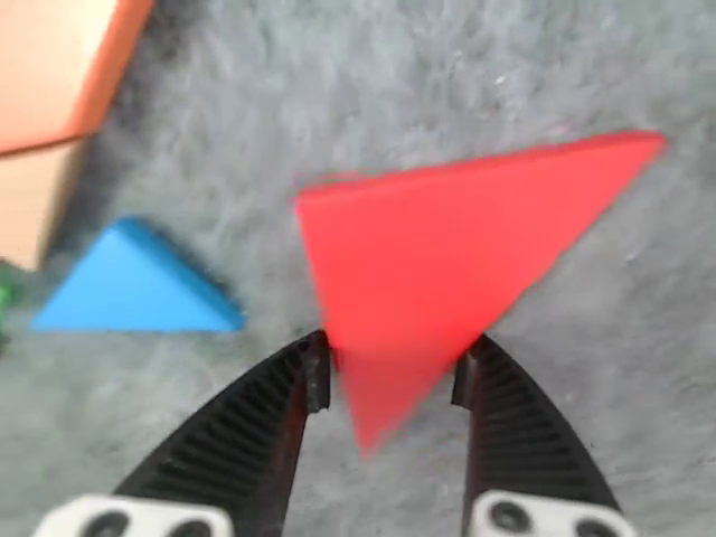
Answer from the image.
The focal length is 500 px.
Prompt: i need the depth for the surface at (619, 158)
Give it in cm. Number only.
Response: 9.7

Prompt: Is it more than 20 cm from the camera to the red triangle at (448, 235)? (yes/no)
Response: no

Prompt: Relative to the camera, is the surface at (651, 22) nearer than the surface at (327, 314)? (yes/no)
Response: yes

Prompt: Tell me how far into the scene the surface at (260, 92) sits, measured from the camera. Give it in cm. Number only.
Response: 9.8

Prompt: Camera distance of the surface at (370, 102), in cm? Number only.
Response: 9.8

